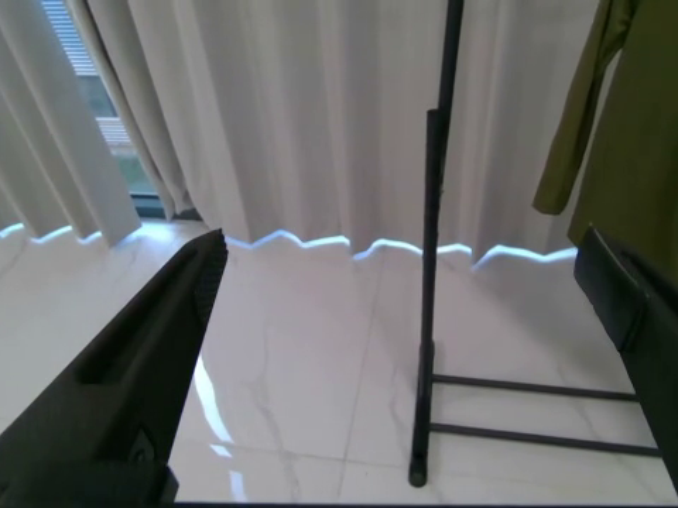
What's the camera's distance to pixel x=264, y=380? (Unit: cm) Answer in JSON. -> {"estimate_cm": 124.9}
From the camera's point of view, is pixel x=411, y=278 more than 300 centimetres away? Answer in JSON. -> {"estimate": false}
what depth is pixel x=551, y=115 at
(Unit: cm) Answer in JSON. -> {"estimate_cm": 127.7}
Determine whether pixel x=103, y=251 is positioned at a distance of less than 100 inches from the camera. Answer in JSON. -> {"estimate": true}
